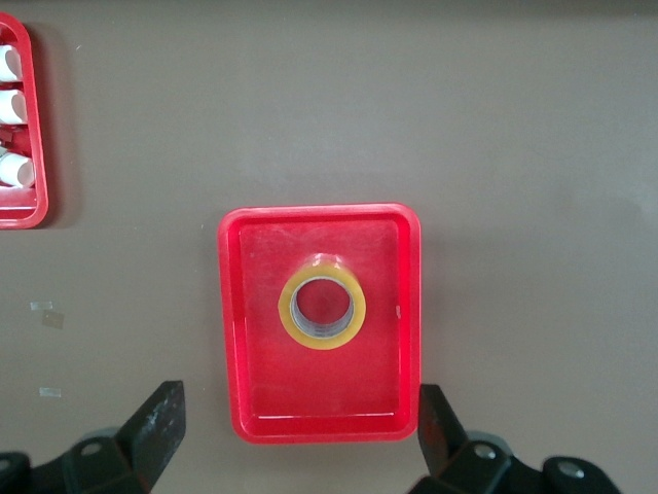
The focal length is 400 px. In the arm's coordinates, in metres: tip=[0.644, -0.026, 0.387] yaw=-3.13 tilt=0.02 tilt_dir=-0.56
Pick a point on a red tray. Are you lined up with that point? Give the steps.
Red tray: pixel (351, 391)
Where the gripper would land: (324, 266)
Error right in the image ≈ 0.034 m
Error up in the image ≈ -0.193 m
Image right, in the arm's axes = (cos(yaw), sin(yaw)) = (cos(-3.13), sin(-3.13)) = (-1.000, -0.012)
Image up, in the arm's axes = (-sin(yaw), cos(yaw)) = (0.012, -1.000)
Move = error right * image right + error up * image up = 0.034 * (-1.000, -0.012) + (-0.193) * (0.012, -1.000) = (-0.036, 0.193) m
Target = tip + move = (0.644, -0.026) + (-0.036, 0.193) = (0.608, 0.167) m
Distance to move = sqrt((-0.036)^2 + 0.193^2) = 0.196 m
Lined up (within 0.02 m)? 0.196 >= 0.02, so no
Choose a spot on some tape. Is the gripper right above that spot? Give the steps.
Tape: pixel (314, 334)
Where the gripper would land: (324, 266)
Error right in the image ≈ -0.016 m
Error up in the image ≈ -0.092 m
Image right, in the arm's axes = (cos(yaw), sin(yaw)) = (cos(-3.13), sin(-3.13)) = (-1.000, -0.012)
Image up, in the arm's axes = (-sin(yaw), cos(yaw)) = (0.012, -1.000)
Move = error right * image right + error up * image up = -0.016 * (-1.000, -0.012) + (-0.092) * (0.012, -1.000) = (0.015, 0.092) m
Target = tip + move = (0.644, -0.026) + (0.015, 0.092) = (0.659, 0.066) m
Distance to move = sqrt(0.015^2 + 0.092^2) = 0.093 m
Lined up (within 0.02 m)? 0.093 >= 0.02, so no
